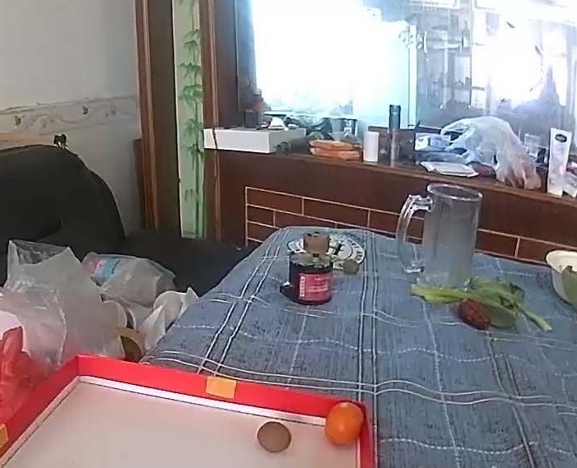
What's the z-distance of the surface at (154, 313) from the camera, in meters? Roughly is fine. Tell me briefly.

Its depth is about 1.1 metres.

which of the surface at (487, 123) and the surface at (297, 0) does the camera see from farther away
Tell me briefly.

The surface at (297, 0).

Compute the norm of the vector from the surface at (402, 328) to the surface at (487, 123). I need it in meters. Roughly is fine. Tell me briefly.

My estimate is 0.8 metres.

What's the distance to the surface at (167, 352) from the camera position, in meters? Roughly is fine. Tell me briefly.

I'd estimate 0.5 metres.

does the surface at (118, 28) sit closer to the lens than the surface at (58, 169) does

No

